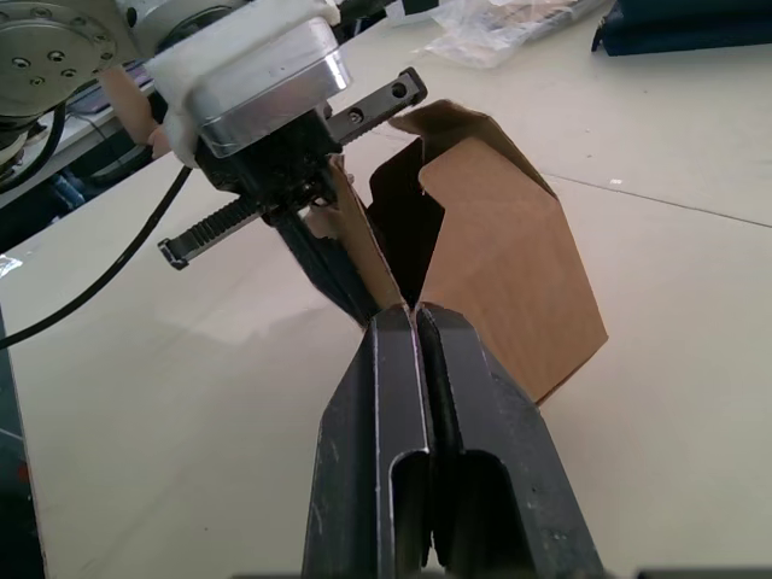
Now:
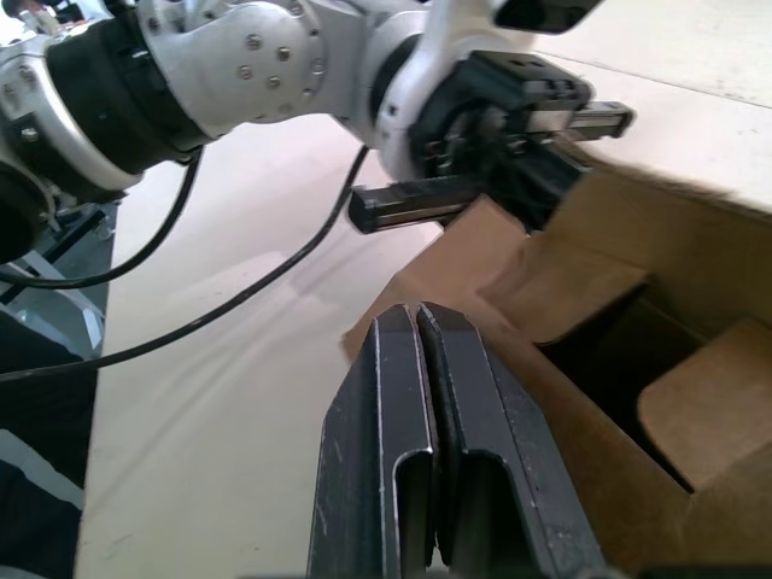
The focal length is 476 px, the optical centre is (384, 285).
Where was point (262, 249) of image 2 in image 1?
[171, 318]
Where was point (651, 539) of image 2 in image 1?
on the gripper
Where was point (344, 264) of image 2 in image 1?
[244, 317]
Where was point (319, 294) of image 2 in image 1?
[227, 343]
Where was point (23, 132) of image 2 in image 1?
out of view
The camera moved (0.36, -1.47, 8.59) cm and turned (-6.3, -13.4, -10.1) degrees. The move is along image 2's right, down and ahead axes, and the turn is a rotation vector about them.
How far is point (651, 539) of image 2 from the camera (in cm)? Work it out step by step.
Match in image 1: it moves with the camera, so can't triangulate
Depth ≈ 7.2 cm
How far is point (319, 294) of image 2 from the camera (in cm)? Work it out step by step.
Match in image 1: (227, 343)
Lens distortion: small
Corrected for the turn = (227, 343) rotated by (6.3, 13.4, 10.1) degrees = (341, 272)
Disparity in x = 341 − 319 = 22 px
Pixels from centre = 341 − 384 = -43 px
Depth = (focal length × move right − pixels from centre × move ahead) / disparity = (476 × 0.36 − (-43) × 8.59) / 22 = (171.36 − (-369.37)) / 22 = 540.73 / 22 = 24.6 cm
